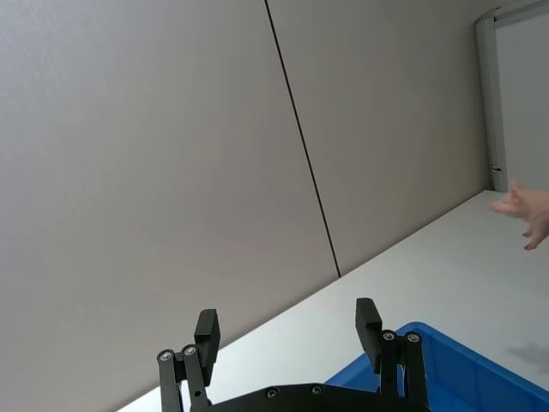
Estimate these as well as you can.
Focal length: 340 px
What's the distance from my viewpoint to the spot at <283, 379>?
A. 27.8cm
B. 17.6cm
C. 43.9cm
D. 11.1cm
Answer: C
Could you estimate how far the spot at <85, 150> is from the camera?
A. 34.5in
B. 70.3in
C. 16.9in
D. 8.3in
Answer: C
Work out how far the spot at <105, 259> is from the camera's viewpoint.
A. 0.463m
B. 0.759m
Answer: A
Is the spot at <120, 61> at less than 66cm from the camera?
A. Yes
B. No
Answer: A
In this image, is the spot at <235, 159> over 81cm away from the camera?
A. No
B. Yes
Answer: A
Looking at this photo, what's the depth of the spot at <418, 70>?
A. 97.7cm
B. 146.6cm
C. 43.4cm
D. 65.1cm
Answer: D
